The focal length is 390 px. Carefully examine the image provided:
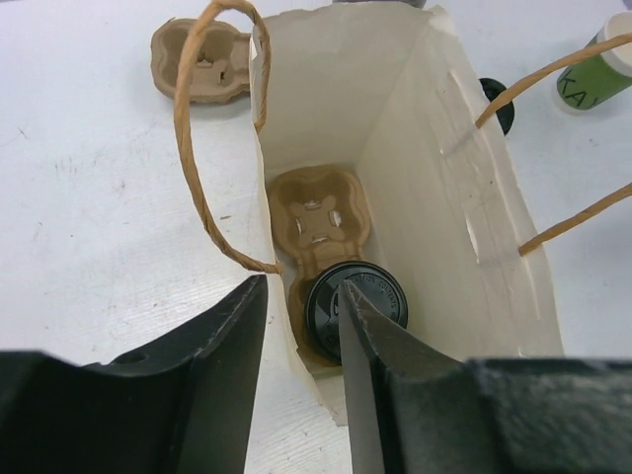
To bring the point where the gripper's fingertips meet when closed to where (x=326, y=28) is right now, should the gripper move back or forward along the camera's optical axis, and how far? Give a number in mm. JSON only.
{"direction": "forward", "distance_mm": 78}

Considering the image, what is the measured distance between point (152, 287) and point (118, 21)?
1.173 ft

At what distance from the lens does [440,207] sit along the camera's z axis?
0.926 ft

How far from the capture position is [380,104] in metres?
0.319

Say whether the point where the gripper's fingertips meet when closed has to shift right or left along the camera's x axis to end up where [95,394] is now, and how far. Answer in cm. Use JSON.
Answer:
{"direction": "left", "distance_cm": 2.0}

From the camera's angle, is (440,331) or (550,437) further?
(440,331)

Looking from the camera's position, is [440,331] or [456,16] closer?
[440,331]

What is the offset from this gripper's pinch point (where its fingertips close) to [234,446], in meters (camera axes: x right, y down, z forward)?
(-0.016, 0.037, -0.048)

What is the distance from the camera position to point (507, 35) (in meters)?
0.580

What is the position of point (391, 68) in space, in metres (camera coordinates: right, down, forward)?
(0.055, -0.122, 0.273)

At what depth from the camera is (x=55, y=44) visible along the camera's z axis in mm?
483

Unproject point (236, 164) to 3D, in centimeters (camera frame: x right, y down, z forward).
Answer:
(-9.4, -9.4, 47.4)

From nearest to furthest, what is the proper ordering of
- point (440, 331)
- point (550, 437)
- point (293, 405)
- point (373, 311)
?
point (550, 437) → point (373, 311) → point (440, 331) → point (293, 405)

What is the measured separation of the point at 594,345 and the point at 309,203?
1.280ft

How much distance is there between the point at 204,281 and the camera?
433 millimetres

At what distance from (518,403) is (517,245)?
19.9cm

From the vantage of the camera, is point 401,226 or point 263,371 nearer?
point 401,226

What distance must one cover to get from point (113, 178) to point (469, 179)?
394 millimetres

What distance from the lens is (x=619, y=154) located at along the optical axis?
0.549 metres

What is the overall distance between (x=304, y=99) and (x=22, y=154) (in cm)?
36.4

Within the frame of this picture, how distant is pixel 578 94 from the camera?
1.724 ft

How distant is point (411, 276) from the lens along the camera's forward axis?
362mm

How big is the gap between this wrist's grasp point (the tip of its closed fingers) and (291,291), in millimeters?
283

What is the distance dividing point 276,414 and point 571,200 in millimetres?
468

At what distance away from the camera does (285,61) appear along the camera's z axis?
0.802 feet

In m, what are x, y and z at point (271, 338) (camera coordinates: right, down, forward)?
(-0.047, 0.106, 0.427)

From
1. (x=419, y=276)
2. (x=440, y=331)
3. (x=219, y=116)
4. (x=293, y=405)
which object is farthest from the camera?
(x=219, y=116)
